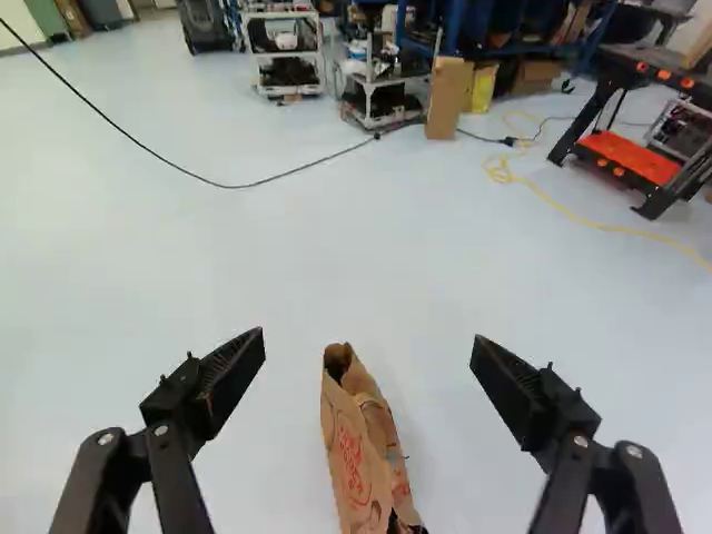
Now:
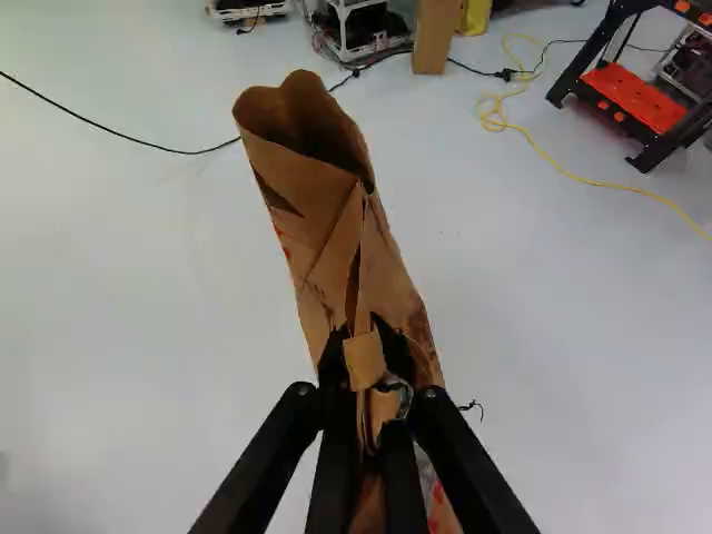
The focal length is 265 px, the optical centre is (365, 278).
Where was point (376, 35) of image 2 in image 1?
[395, 108]
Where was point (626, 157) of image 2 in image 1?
[631, 207]
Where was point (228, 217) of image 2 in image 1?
[253, 241]
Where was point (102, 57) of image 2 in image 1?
[160, 115]
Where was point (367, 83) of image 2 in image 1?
[387, 145]
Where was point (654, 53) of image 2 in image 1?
[643, 127]
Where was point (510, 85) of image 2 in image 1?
[513, 149]
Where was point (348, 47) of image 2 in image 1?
[372, 116]
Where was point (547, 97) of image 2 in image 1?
[549, 157]
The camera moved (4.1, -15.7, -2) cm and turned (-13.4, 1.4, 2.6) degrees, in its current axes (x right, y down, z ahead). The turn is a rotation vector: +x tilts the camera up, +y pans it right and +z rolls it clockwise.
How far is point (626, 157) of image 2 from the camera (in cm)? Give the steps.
In image 1: (631, 207)
Lens distortion: too large to triangulate
Estimated depth: about 139.8 cm
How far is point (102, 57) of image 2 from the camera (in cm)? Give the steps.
In image 1: (160, 115)
Lens distortion: too large to triangulate
Estimated depth: about 172.9 cm
